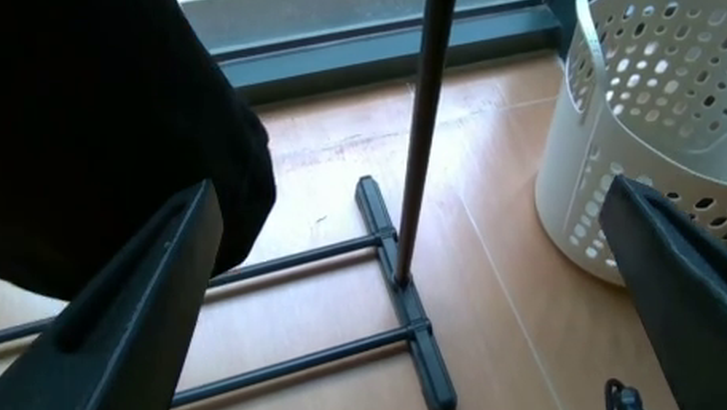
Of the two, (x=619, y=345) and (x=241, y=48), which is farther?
(x=241, y=48)

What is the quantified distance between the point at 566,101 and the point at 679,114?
0.382 m

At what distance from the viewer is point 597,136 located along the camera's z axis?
0.623 meters

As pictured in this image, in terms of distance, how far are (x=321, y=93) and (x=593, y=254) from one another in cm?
61.0

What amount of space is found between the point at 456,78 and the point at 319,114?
0.307m

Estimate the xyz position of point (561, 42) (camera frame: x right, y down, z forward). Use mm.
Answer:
(434, -356, 1121)

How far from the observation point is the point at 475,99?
1.079 m

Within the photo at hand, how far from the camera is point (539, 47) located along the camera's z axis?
45.10 inches

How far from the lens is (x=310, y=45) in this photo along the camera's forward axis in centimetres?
106.1

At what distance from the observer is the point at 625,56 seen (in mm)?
853

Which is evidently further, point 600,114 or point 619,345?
point 619,345

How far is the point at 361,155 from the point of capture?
989mm

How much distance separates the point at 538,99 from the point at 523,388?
1.994 ft

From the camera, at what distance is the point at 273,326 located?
79.7 cm

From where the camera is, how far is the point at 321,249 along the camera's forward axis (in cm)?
83.9

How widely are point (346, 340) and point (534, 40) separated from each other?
30.20 inches

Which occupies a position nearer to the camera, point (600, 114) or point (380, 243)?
point (600, 114)

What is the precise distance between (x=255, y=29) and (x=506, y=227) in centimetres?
60.4

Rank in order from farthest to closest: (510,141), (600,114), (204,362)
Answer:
(510,141), (204,362), (600,114)

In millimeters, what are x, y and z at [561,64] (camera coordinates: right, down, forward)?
(438, -310, 1129)

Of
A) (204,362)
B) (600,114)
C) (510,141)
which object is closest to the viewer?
(600,114)

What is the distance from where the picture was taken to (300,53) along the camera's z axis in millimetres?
1052

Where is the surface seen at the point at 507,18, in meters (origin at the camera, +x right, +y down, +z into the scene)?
(0.314, -0.406, 1.119)
